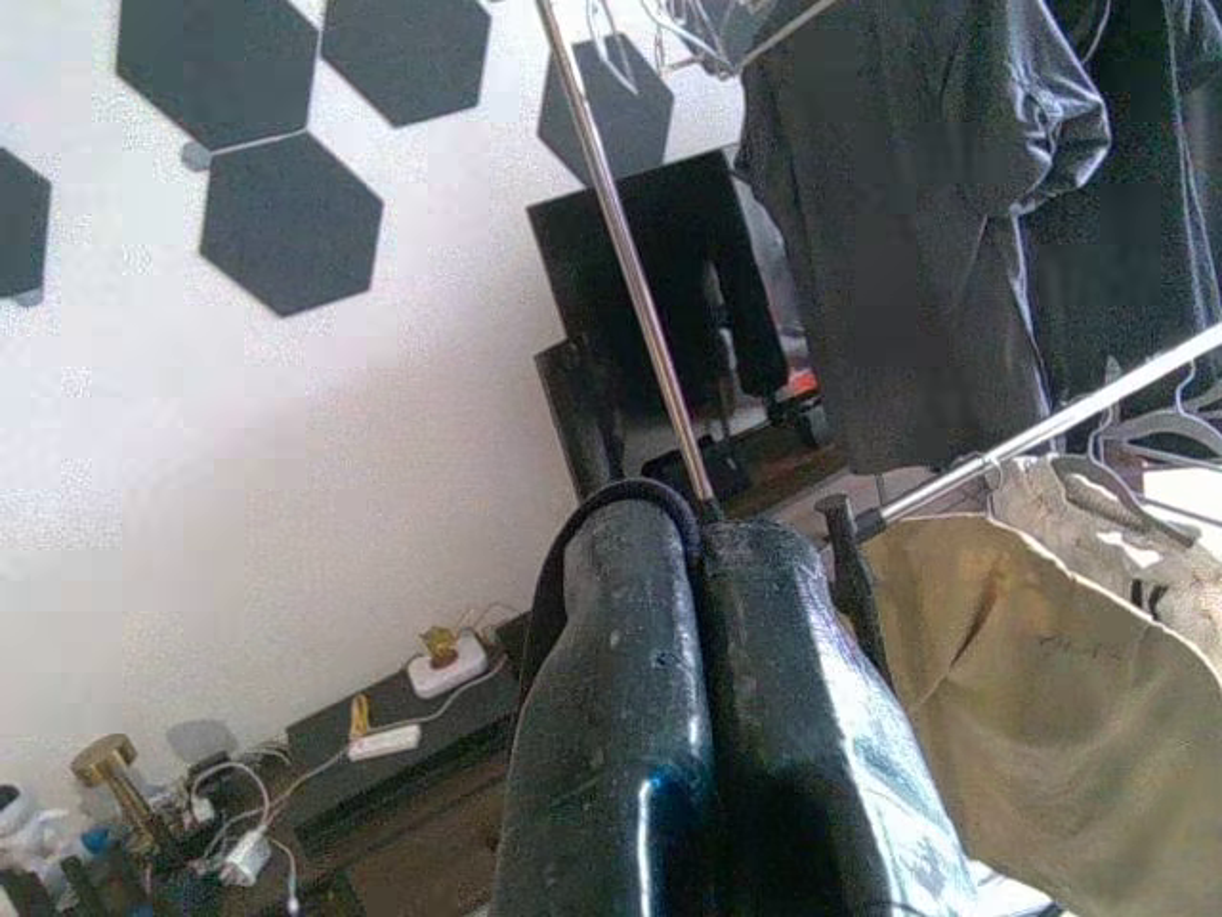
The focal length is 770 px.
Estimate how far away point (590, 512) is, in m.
0.094
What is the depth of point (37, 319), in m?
1.034
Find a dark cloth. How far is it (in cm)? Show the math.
Pixel: (909, 125)
Endpoints: (794, 269), (1100, 160)
Span in the image = √((1100 - 794)² + (269 - 160)²) = 325 px
Real span ≈ 33.9 cm
Depth = focal length × real span / span in the image = 770 × 33.9 / 325 = 80.3 cm
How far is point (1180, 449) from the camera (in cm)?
87.2
